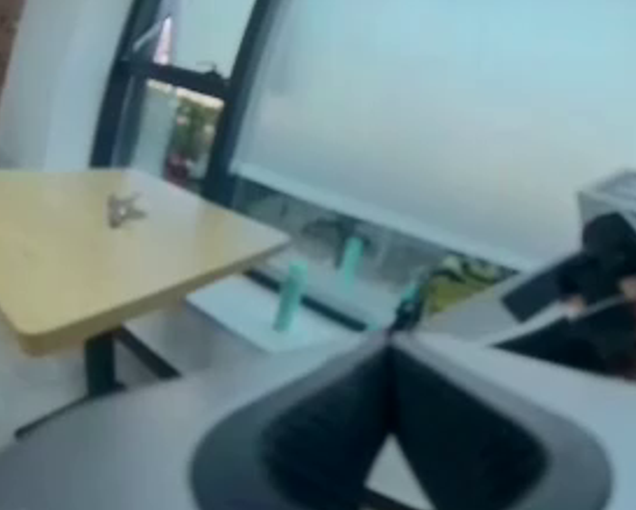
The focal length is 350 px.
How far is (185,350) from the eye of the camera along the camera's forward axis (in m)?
1.285

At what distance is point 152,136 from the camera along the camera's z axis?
1.960m

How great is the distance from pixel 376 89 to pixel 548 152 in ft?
2.162

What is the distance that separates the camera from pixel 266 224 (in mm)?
1560

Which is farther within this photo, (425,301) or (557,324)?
(425,301)

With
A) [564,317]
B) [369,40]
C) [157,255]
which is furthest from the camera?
[369,40]

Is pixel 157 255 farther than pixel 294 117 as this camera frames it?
No

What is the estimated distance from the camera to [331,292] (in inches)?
56.49

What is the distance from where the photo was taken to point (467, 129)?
3.469ft

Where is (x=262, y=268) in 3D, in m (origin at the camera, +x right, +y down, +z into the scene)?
(-0.227, 0.059, 1.476)

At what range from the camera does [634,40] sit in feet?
2.360

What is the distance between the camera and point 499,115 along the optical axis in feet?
3.268

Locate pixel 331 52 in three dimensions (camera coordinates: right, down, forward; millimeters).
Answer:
(34, -786, 1223)

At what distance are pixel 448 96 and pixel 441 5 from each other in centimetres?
35.3

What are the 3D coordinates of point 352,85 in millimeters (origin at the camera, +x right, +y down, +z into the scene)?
(119, -636, 1211)

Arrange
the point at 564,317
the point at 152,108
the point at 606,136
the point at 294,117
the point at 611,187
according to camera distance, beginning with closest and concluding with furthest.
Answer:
the point at 564,317 < the point at 611,187 < the point at 606,136 < the point at 294,117 < the point at 152,108

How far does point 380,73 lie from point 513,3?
0.554 metres

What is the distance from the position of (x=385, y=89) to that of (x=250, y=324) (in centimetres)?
94.9

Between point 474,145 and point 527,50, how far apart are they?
38.8 centimetres

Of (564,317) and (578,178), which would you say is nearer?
(564,317)

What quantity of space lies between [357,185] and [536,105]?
0.705 meters

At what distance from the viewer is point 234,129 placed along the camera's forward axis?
1397mm

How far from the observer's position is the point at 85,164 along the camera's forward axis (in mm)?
1897
